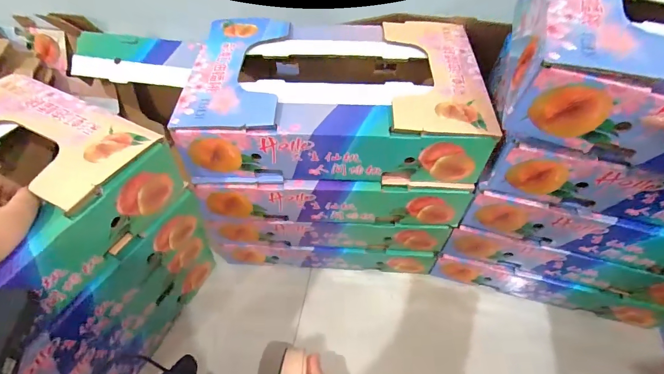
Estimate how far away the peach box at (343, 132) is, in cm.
53.8
